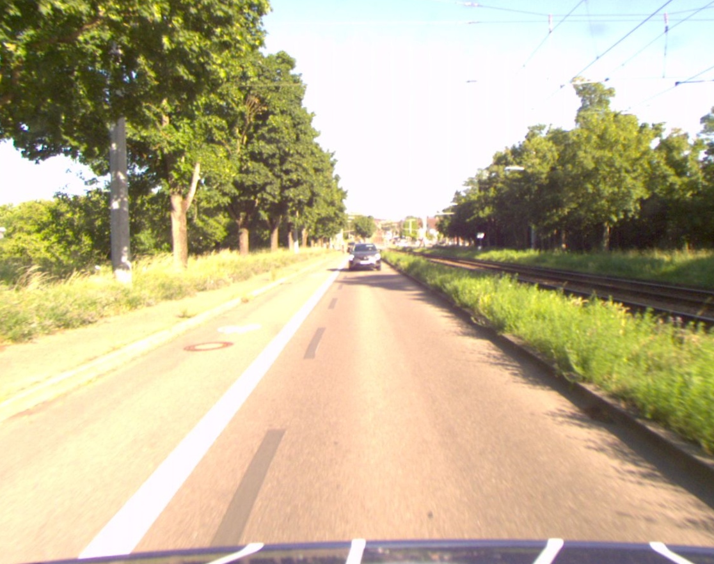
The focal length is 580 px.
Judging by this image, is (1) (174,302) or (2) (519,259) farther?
(2) (519,259)

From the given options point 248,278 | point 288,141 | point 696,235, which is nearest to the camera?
point 248,278

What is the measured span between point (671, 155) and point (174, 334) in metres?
41.7

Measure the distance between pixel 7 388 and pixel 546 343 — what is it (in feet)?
21.1

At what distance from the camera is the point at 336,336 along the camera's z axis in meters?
10.5

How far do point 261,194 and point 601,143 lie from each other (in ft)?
82.8

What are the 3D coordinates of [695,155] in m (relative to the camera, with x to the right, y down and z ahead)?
(23.43, -8.77, 39.59)

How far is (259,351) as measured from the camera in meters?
9.36

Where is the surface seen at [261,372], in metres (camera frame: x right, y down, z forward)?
(-1.26, 1.20, 7.88)

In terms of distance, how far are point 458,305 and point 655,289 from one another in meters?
8.88

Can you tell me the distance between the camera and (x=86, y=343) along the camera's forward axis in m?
9.82

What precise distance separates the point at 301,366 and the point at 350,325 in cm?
373

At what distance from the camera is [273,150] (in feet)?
98.5

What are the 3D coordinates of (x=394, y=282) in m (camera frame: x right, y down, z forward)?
(1.53, 0.01, 23.19)

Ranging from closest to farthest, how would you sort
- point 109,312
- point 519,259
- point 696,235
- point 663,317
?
point 663,317
point 109,312
point 519,259
point 696,235

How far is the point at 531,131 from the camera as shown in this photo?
199 ft

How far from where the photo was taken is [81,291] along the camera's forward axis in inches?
537

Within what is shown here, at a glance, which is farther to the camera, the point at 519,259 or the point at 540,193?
the point at 540,193

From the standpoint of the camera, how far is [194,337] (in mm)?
11329

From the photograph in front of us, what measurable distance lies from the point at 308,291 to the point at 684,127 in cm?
3375

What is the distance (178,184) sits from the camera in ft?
67.0

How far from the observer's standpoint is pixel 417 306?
14777 millimetres

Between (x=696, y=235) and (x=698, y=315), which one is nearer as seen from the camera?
(x=698, y=315)
